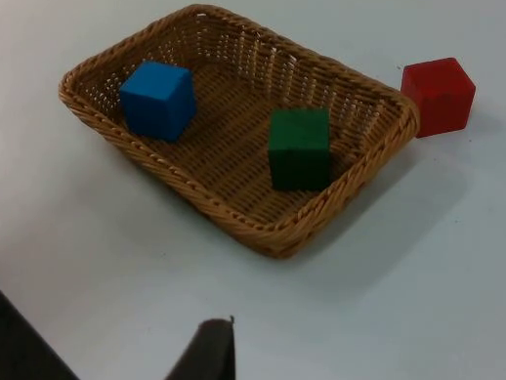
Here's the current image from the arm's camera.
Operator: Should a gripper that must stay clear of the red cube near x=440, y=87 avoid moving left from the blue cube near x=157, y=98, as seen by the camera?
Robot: no
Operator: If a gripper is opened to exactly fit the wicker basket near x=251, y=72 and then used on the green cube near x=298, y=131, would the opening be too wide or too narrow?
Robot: too wide
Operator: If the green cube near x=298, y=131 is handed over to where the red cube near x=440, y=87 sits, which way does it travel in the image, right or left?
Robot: right
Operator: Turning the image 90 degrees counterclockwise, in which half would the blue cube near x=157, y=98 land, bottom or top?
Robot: bottom
